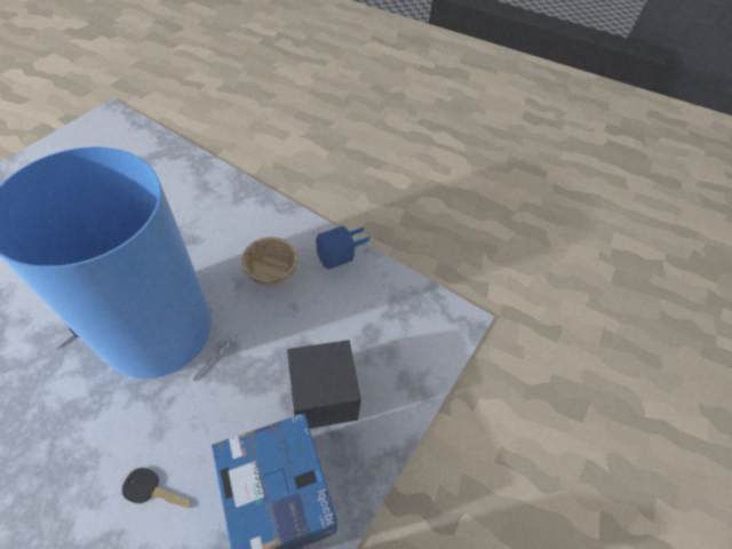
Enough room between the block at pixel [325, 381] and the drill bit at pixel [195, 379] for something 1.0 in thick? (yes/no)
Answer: yes
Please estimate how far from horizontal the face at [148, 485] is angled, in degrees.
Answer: 1°
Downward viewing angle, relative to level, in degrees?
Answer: 55°
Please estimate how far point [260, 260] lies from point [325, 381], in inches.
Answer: 6.4 in
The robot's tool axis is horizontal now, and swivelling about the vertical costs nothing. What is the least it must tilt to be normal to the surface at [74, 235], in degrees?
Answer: 1°
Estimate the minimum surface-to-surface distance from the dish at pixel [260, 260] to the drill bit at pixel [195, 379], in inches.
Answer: 1.8 in
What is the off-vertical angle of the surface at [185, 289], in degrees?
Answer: 1°
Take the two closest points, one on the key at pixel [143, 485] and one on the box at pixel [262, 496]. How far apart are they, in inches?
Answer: 1.1 in
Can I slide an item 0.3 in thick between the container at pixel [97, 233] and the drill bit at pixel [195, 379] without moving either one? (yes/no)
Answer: yes
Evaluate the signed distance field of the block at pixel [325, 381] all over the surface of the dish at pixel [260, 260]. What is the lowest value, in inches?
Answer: 3.2 in
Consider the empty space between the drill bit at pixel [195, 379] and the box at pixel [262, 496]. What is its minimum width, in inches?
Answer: 2.9 in
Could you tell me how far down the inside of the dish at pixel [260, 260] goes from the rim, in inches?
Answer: 0.7 in
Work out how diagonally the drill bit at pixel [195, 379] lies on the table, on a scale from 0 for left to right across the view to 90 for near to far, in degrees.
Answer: 56°
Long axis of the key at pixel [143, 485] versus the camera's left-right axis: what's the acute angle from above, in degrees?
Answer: 20°
